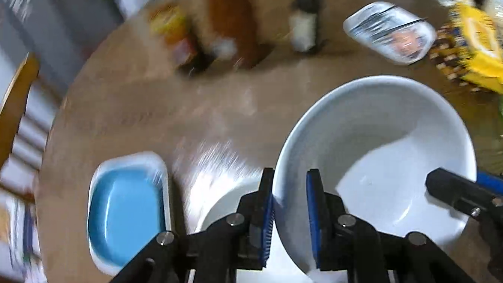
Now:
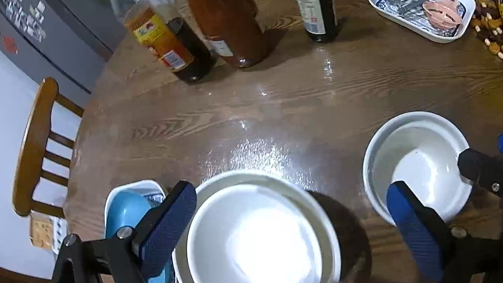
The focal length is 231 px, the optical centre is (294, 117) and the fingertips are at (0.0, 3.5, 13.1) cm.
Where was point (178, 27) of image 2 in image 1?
[190, 23]
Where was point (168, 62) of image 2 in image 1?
[178, 52]
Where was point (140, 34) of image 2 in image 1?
[159, 23]
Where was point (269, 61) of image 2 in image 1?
[260, 67]
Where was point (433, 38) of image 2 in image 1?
[396, 60]
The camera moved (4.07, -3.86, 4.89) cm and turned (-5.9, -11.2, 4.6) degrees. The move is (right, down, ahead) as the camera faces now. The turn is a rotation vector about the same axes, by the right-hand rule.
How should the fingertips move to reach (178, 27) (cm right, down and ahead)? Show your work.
In image 1: (190, 23)
Lens distortion: noticeable, but triangulation still works here
Corrected for the turn = (190, 23) rotated by (5.9, 11.2, -4.6) degrees = (229, 9)
Parallax in x = 229 - 178 = 51 px
Pixels from centre = 229 - 294 = -65 px
Depth = (focal length · move right - pixels from centre · move ahead) / parallax = (231 · 4.07 - (-65) · 4.89) / 51 = (940.17 - (-317.85)) / 51 = 1258.02 / 51 = 24.7 cm
Right of the camera ≈ -14.6 cm
Down from the camera ≈ -11.3 cm
Offset = (right, down, depth) - fingertips = (-14.6, -11.3, 24.7) - (0.0, 3.5, 13.1) = (-14.6, -14.8, 11.6) cm
Is that point where the fingertips would close? no
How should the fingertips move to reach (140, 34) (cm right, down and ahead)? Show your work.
In image 1: (159, 23)
Lens distortion: too large to triangulate
Depth by eye ≈ 21.1 cm
Right of the camera ≈ -18.0 cm
Down from the camera ≈ -9.6 cm
Offset = (right, down, depth) - fingertips = (-18.0, -9.6, 21.1) - (0.0, 3.5, 13.1) = (-18.0, -13.1, 8.0) cm
Is that point where the fingertips would close? no
